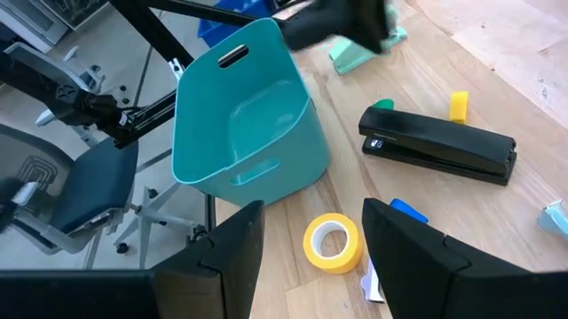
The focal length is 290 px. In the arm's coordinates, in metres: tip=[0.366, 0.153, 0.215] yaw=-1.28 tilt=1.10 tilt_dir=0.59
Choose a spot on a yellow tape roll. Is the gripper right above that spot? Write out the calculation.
Yellow tape roll: at (333, 241)
Going straight down, the gripper lands at: (417, 309)
Gap right in the image ≈ -0.072 m
Gap up in the image ≈ 0.077 m
Image right, in the arm's axes = (cos(yaw), sin(yaw)) = (cos(-1.28), sin(-1.28)) = (0.287, -0.958)
Image up, in the arm's axes = (-sin(yaw), cos(yaw)) = (0.958, 0.287)
Move = gap right · image right + gap up · image up = -0.072 · (0.287, -0.958) + 0.077 · (0.958, 0.287) = (0.053, 0.091) m
Goal = tip + move = (0.366, 0.153) + (0.053, 0.091) = (0.419, 0.244) m
Distance to move = √(0.053² + 0.091²) = 0.105 m
Lined up (within 0.02 m)? 0.105 ≥ 0.02, so no
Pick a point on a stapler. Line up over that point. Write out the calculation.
Stapler: at (440, 145)
Going straight down, the gripper lands at: (417, 309)
Gap right in the image ≈ 0.065 m
Gap up in the image ≈ 0.135 m
Image right, in the arm's axes = (cos(yaw), sin(yaw)) = (cos(-1.28), sin(-1.28)) = (0.287, -0.958)
Image up, in the arm's axes = (-sin(yaw), cos(yaw)) = (0.958, 0.287)
Move = gap right · image right + gap up · image up = 0.065 · (0.287, -0.958) + 0.135 · (0.958, 0.287) = (0.148, -0.024) m
Goal = tip + move = (0.366, 0.153) + (0.148, -0.024) = (0.514, 0.129) m
Distance to move = √(0.148² + (-0.024)²) = 0.150 m
Lined up to begin with (within 0.02 m)? 0.150 ≥ 0.02, so no
